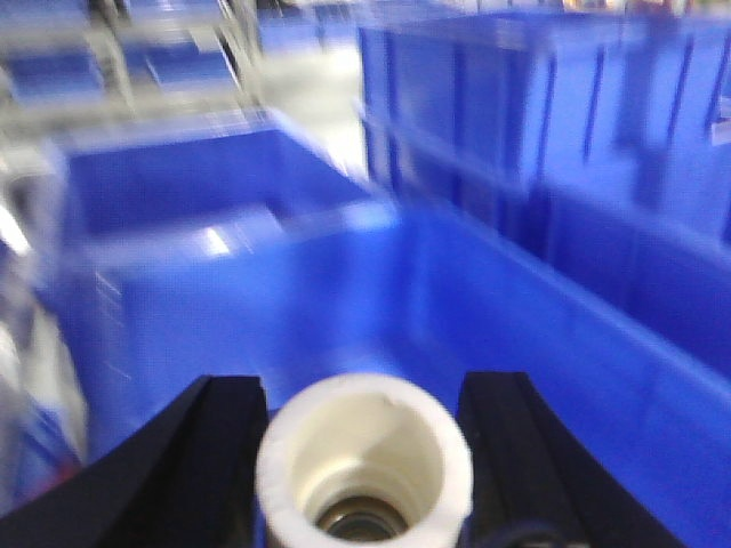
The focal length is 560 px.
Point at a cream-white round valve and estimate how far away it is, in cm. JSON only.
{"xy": [363, 461], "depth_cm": 10.6}
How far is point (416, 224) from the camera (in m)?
0.554
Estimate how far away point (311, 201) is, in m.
0.830
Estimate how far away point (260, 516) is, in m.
0.091
